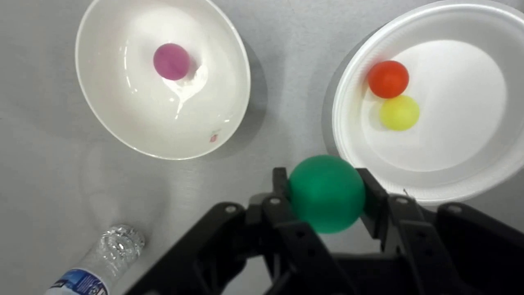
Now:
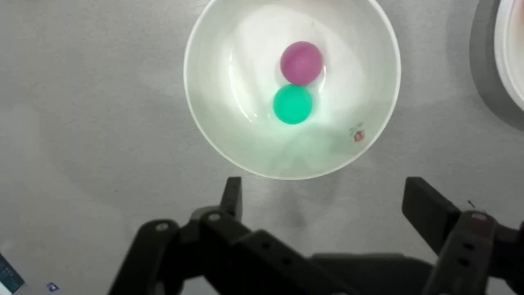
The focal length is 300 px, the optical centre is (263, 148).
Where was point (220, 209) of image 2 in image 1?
on the gripper
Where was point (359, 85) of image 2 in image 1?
[231, 99]
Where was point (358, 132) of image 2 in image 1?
[215, 135]
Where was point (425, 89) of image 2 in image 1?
[287, 122]
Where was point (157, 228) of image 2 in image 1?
on the gripper
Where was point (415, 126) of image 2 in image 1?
[273, 149]
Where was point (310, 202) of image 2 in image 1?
[178, 186]
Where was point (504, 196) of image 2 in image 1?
hidden
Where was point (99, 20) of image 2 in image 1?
out of view
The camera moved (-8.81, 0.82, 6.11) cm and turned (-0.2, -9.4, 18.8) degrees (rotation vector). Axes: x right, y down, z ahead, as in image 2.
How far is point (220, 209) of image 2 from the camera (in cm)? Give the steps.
Same point in image 1: it moves with the camera, so can't triangulate
Depth by eye ≈ 12.4 cm
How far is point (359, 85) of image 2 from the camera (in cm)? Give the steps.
Same point in image 1: (231, 99)
Lens distortion: small
Without the rotation = (231, 99) rotated by (0.2, 9.4, -18.8) degrees = (265, 103)
Parallax in x = 265 - 359 = -94 px
Pixels from centre = 265 - 263 = 2 px
Depth = (focal length × move right - pixels from centre × move ahead) / parallax = (300 × (-8.81) - 2 × 6.11) / (-94) = (-2643 - 12.22) / (-94) = -2655.22 / (-94) = 28.2 cm
